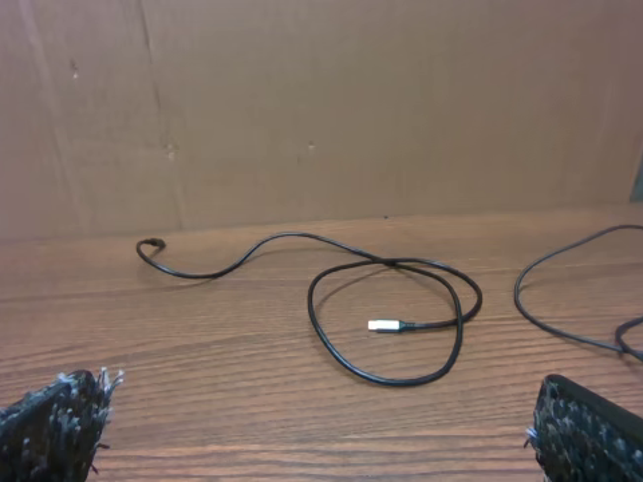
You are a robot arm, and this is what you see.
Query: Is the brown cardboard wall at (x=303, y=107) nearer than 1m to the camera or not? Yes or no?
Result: Yes
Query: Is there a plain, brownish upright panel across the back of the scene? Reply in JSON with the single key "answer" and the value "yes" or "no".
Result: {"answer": "yes"}
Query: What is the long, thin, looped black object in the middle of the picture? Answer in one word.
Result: Cable
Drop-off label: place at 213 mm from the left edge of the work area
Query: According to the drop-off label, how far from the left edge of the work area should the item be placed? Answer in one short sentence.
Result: It should be placed 213 mm from the left edge of the work area.
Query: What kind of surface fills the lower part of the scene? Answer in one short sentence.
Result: It is a brown surface with a wood-grain pattern.
